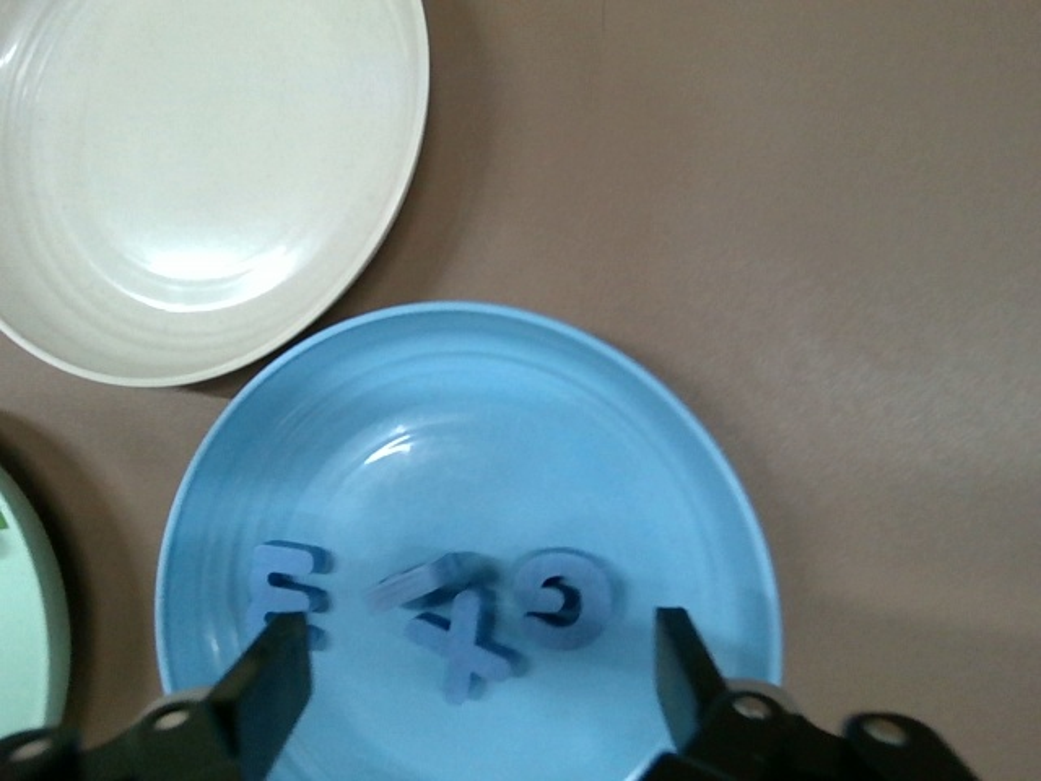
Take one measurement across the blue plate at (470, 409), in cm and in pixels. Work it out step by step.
Actual span: about 19.2 cm
Edge pixels: (163, 541), (763, 541)
Span in the image = 763 - 163 = 600 px
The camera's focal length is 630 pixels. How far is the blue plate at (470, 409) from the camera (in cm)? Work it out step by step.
Distance from the camera = focal length * actual span / span in the image = 630 * 19.2 / 600 = 20.2 cm
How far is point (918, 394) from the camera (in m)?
0.195
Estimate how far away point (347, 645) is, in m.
0.220
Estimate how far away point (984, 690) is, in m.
0.189
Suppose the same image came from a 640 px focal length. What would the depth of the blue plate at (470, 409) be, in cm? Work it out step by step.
Distance from the camera = focal length * actual span / span in the image = 640 * 19.2 / 600 = 20.5 cm
